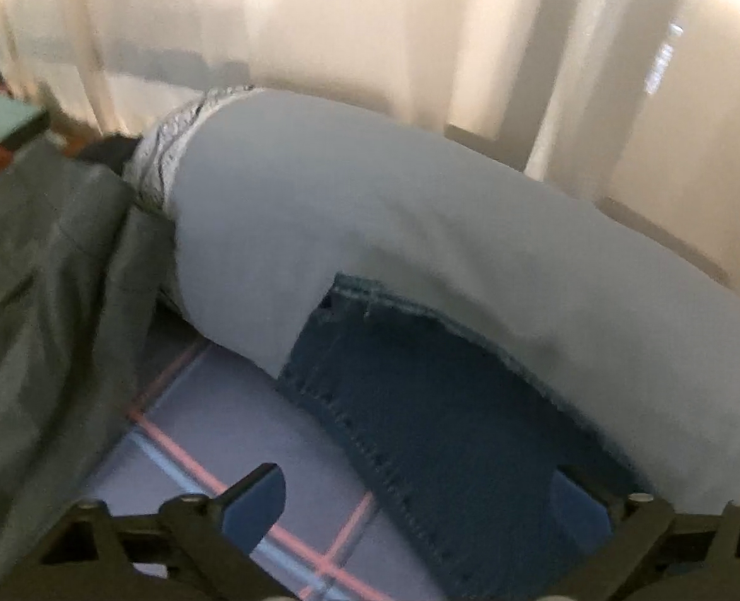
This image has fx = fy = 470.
I'd like the distance from the camera to the spot at (567, 439).

Approximately 0.176 meters

Quick one: depth of the spot at (195, 254)?

Approximately 0.244 meters

Determine the distance from the spot at (38, 402) to the denim at pixel (448, 402).

Approximately 0.236 meters

Which is the more distant of the plaid bed cover at pixel (179, 465) and the spot at (387, 405)?

The plaid bed cover at pixel (179, 465)

